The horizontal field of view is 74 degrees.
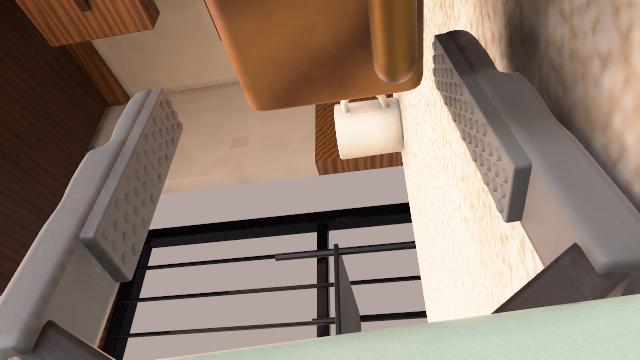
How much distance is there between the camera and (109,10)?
2.392 m

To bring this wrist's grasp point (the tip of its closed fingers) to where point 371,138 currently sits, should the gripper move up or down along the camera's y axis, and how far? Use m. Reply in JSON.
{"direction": "up", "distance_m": 0.034}

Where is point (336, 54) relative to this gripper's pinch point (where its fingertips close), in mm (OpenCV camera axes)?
(10, 1, -36)

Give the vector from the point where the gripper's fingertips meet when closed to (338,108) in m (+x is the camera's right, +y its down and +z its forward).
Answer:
(0.035, -0.082, 0.533)

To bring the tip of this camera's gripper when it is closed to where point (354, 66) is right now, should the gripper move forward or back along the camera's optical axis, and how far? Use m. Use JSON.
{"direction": "back", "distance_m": 0.033}

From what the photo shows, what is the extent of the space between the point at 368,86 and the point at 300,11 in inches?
0.99

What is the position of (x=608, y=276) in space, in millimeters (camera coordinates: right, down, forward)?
(41, 14, 61)

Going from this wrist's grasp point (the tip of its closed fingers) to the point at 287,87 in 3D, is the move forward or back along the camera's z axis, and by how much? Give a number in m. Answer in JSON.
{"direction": "back", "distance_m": 0.028}

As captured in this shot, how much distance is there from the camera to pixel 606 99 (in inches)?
2.89

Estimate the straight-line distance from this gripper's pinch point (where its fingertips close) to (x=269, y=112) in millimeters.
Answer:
2980

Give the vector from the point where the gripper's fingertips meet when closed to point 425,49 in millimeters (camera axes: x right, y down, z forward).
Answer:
(79, -61, 164)

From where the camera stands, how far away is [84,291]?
0.276 feet

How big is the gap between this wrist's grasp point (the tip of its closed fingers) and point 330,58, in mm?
36

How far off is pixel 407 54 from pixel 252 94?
0.045 metres

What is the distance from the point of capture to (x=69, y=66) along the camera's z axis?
3025 mm

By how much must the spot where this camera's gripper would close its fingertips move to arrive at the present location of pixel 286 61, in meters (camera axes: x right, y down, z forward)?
(-0.002, 0.002, -0.034)

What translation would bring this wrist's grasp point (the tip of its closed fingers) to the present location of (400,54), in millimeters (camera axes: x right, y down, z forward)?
(20, 8, -58)

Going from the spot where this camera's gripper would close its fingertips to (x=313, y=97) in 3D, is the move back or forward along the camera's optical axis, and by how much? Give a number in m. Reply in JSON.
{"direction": "back", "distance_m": 0.026}

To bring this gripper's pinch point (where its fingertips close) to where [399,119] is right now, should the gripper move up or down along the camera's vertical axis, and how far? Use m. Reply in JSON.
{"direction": "up", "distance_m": 0.061}

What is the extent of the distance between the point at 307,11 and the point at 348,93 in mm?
24
